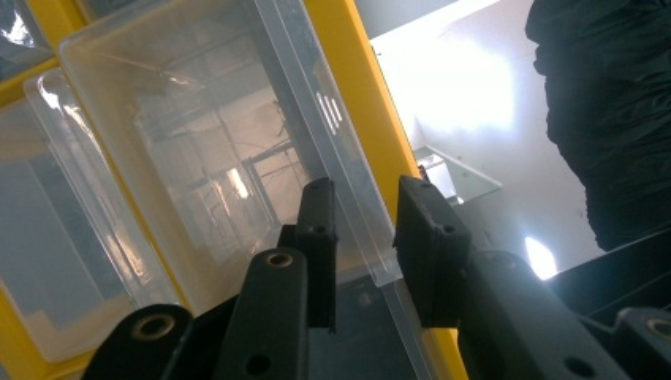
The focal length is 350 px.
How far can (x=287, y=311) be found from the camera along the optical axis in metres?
0.057

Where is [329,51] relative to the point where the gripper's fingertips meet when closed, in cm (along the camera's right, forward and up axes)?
(-1.1, 0.9, 5.5)

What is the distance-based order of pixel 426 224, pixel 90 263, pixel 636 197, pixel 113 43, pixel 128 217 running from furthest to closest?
pixel 636 197, pixel 90 263, pixel 128 217, pixel 113 43, pixel 426 224

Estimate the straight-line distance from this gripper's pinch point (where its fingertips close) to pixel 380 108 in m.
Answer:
0.039

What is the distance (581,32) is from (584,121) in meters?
0.310

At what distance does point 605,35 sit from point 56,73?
1513 millimetres

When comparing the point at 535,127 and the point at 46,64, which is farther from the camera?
the point at 535,127

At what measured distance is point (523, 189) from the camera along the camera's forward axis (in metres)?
2.909

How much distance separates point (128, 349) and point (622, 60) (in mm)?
1536

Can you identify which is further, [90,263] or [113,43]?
[90,263]

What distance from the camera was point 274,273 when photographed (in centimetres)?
6.6

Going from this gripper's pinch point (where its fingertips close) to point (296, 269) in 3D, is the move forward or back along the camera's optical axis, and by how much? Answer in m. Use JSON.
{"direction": "back", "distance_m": 0.046}

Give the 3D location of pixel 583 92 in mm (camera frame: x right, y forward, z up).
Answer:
(896, 1232, 349)

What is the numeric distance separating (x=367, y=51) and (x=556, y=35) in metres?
1.433

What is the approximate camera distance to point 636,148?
3.992 feet

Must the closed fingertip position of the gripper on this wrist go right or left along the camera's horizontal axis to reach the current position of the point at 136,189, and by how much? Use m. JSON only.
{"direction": "left", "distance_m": 0.072}

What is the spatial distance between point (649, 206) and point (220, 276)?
1.648 meters

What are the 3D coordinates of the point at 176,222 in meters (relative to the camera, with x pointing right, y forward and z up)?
(-0.056, 0.122, -0.012)

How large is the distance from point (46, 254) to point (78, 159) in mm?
71

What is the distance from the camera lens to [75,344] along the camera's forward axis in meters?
0.163

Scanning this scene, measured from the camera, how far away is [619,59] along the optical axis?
113.6 centimetres

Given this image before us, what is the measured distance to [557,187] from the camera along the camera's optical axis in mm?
2579

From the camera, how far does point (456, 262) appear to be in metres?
0.073

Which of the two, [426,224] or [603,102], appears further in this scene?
[603,102]

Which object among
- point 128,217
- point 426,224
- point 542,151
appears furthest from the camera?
point 542,151

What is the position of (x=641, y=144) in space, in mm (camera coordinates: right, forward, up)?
(1089, 1212, 158)

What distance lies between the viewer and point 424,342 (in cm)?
12.9
